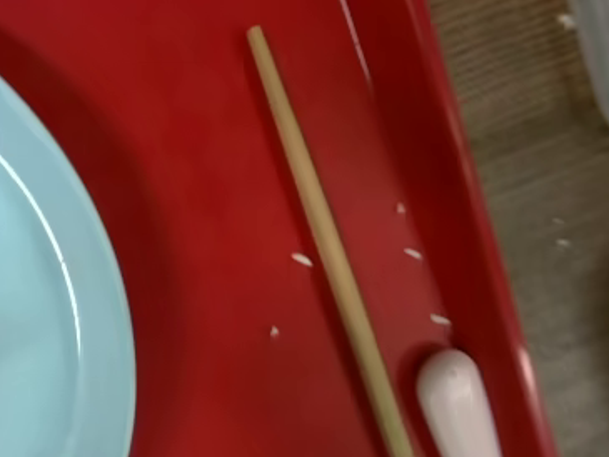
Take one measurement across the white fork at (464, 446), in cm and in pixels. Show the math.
Physical size ≈ 1.9 cm
Opposite edges: (441, 453), (496, 437)
Size in the image = √((496 - 441)² + (453 - 437)²) = 57 px
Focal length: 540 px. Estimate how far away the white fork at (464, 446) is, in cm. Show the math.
Depth = focal length × physical size / size in the image = 540 × 1.9 / 57 = 18.0 cm
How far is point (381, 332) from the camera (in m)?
0.168
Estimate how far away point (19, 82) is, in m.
0.135
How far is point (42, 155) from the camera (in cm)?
13.1
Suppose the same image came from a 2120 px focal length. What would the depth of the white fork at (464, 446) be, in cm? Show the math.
Depth = focal length × physical size / size in the image = 2120 × 1.9 / 57 = 70.7 cm
